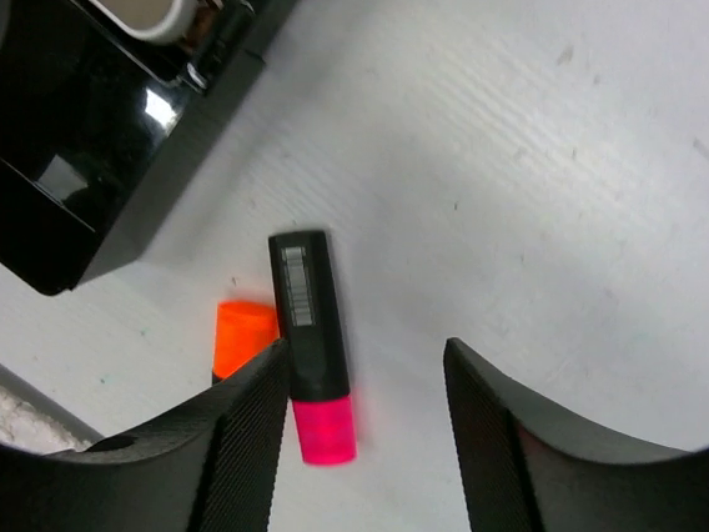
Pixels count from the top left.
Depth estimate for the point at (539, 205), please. Roughly 19.2 cm.
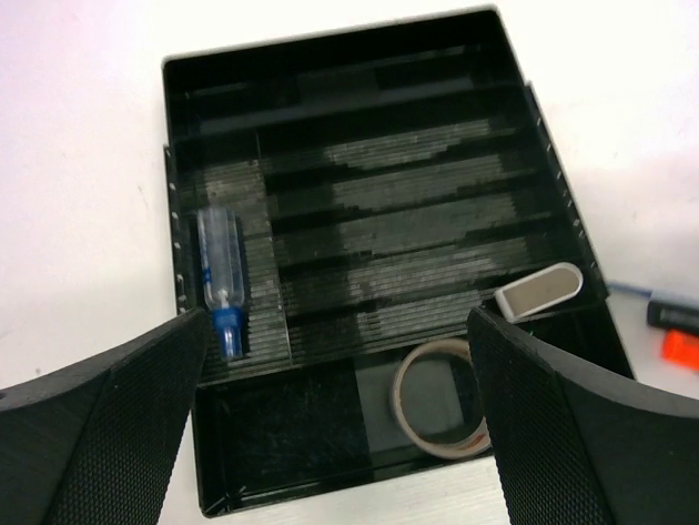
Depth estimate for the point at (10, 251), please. Roughly 40.0 cm.
